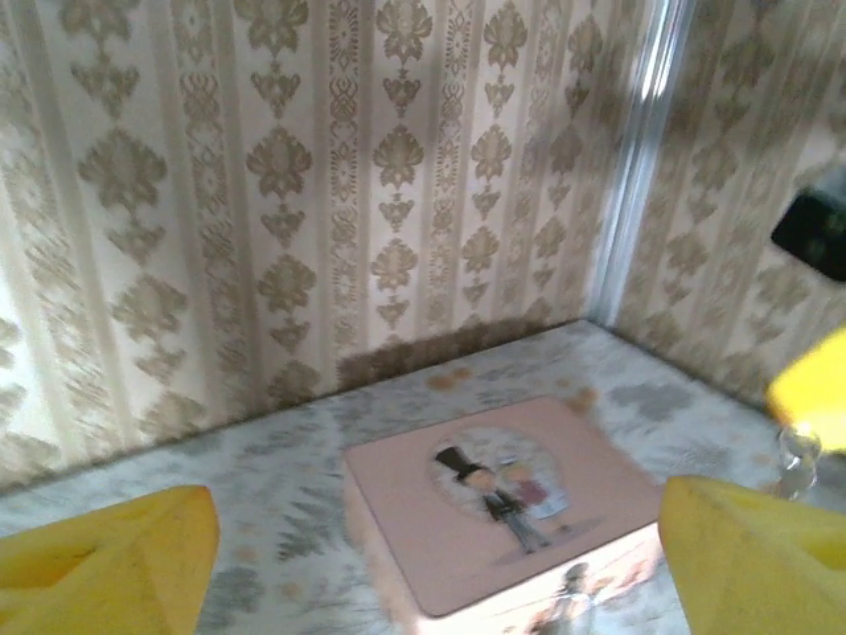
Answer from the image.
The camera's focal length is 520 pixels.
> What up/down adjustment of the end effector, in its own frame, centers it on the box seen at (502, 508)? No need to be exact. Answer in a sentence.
The gripper should go 10 inches down.
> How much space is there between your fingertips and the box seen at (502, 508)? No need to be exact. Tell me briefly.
Roughly 13 inches.
